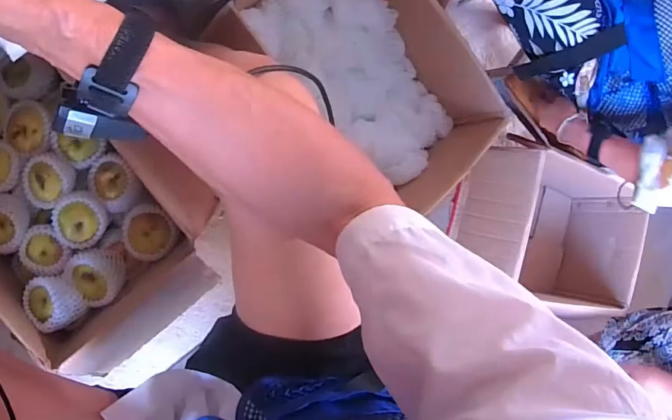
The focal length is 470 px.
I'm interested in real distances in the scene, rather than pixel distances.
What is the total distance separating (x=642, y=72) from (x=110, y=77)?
0.678 metres

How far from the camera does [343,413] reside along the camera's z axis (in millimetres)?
352

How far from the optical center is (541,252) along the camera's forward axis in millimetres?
1077

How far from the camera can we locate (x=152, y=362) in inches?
30.48

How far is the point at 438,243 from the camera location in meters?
0.277

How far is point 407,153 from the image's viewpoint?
0.759 m

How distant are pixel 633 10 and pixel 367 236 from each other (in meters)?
0.560

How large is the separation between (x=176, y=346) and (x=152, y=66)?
0.661 meters

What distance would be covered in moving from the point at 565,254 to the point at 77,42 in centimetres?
114.2

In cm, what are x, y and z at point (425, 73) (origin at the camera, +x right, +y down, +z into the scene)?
(15.9, -23.5, 78.8)

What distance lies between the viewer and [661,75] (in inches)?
20.63

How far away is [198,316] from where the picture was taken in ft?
2.627

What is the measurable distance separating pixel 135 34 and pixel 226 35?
37.1 cm

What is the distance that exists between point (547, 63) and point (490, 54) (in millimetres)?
352

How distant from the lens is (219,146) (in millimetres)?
281

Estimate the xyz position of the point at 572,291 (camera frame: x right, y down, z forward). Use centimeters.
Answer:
(57.7, 21.6, 103.1)

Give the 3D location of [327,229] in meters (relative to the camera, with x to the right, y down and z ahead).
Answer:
(-0.006, 0.013, 0.315)

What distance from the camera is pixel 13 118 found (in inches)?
20.90
